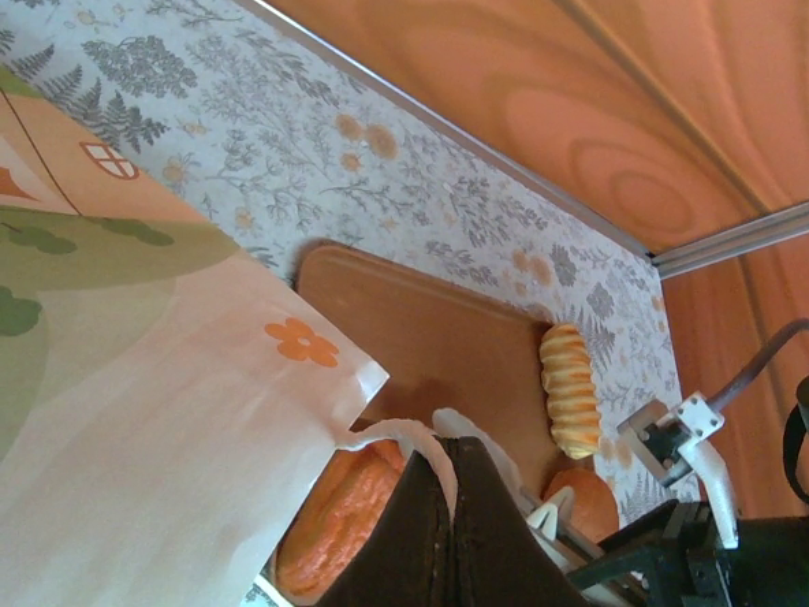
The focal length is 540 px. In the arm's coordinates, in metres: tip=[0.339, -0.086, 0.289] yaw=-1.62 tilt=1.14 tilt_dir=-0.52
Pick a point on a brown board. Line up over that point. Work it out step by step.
Brown board: at (454, 347)
Where the gripper would land: (73, 522)
Error right in the picture ≈ 0.276 m
Error up in the picture ≈ 0.163 m
Picture right, in the arm's axes = (cos(yaw), sin(yaw)) = (cos(-1.62), sin(-1.62)) = (-0.049, -0.999)
Picture up, in the arm's axes = (-sin(yaw), cos(yaw)) = (0.999, -0.049)
Move = error right × picture right + error up × picture up = 0.276 × (-0.049, -0.999) + 0.163 × (0.999, -0.049) = (0.149, -0.284) m
Goal = tip + move = (0.339, -0.086) + (0.149, -0.284) = (0.488, -0.370) m
Distance to move = √(0.149² + (-0.284)²) = 0.321 m
Already lined up (within 0.02 m)? 0.321 ≥ 0.02, so no
